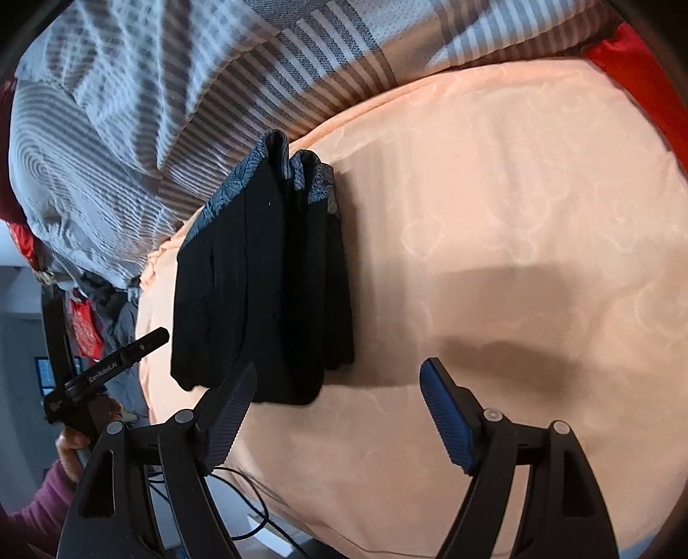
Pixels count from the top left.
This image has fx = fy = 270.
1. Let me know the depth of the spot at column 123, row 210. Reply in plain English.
The distance from the camera to the spot at column 123, row 210 is 34.1 cm.
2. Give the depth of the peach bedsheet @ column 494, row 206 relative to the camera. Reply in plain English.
As far as I can tell, the peach bedsheet @ column 494, row 206 is 14.2 cm from the camera.
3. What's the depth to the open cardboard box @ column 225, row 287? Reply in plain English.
The camera can't see the open cardboard box from here.
